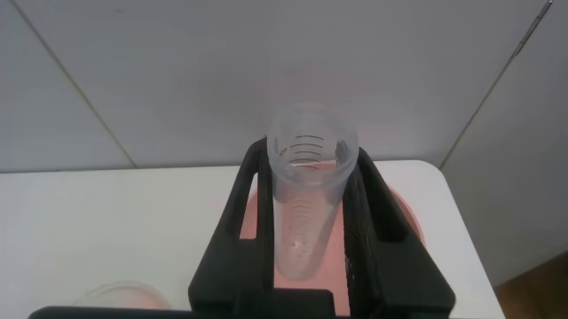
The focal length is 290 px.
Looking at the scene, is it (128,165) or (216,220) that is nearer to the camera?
(216,220)

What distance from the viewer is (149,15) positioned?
0.721ft

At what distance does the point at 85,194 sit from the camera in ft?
1.142

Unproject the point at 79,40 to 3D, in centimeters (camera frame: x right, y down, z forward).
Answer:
(-16.7, -10.1, 23.5)

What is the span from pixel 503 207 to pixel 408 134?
0.281m

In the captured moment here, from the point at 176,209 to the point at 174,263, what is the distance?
0.208ft

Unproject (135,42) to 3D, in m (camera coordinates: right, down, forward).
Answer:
(-0.122, -0.100, 0.237)

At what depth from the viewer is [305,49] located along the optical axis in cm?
24.4

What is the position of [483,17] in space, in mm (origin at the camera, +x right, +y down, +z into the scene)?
(158, -114, 223)

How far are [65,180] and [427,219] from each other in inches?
17.23

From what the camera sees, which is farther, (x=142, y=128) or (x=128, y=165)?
(x=128, y=165)

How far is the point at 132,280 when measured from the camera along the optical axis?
0.926ft

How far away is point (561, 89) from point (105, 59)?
427 mm

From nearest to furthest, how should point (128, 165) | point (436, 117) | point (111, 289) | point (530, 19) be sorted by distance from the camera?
point (530, 19) → point (111, 289) → point (436, 117) → point (128, 165)

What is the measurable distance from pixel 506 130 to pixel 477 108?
2.36 inches

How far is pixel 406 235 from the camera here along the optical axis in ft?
0.261

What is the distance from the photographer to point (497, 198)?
442 millimetres

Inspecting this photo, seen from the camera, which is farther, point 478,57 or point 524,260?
point 524,260

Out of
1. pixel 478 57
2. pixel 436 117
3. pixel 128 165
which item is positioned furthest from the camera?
pixel 128 165

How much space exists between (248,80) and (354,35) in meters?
0.101

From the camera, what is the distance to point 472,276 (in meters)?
0.272

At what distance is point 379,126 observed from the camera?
317 millimetres

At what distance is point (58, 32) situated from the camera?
0.229 m
